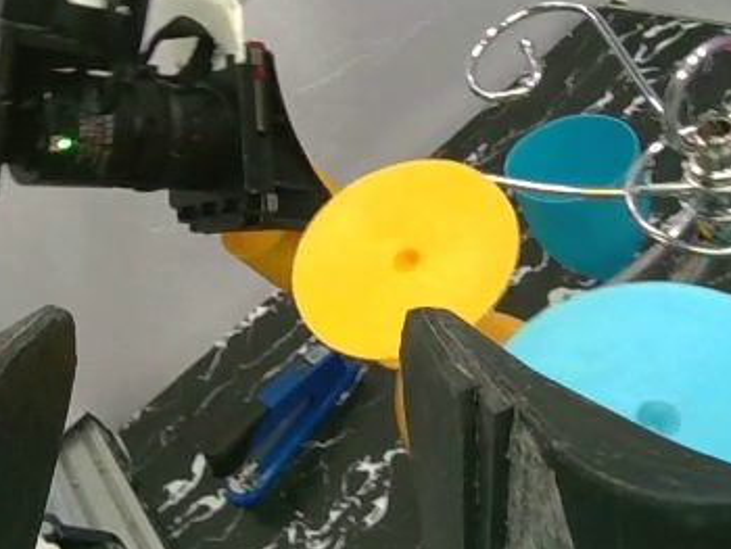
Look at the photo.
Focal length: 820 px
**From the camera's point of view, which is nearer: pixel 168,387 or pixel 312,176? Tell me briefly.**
Going with pixel 312,176.

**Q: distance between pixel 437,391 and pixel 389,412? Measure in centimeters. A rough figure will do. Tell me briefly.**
roughly 56 centimeters

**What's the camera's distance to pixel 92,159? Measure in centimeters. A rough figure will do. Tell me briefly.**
Somewhere near 37 centimeters.

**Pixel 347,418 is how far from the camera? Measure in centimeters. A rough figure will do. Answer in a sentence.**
That's 68 centimeters.

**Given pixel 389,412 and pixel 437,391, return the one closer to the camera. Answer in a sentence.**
I'd say pixel 437,391.

